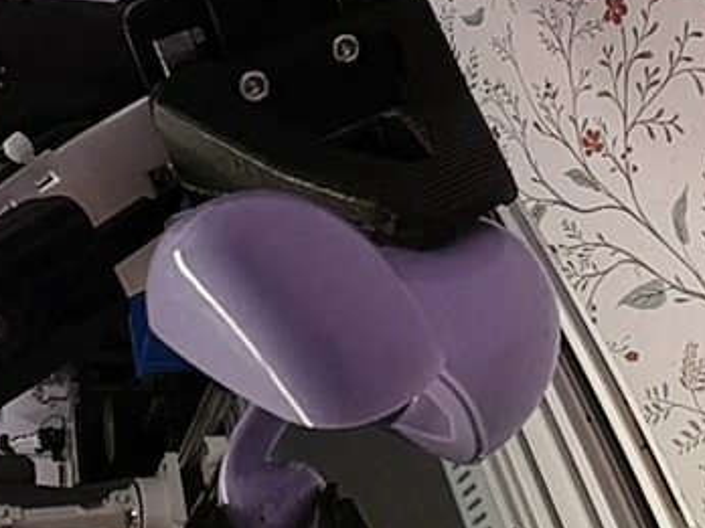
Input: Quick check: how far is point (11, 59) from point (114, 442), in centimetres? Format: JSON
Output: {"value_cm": 313}
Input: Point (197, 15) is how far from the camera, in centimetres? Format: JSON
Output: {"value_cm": 15}
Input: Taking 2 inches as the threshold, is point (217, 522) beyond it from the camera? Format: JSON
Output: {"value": true}
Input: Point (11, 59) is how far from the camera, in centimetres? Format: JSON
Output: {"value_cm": 20}
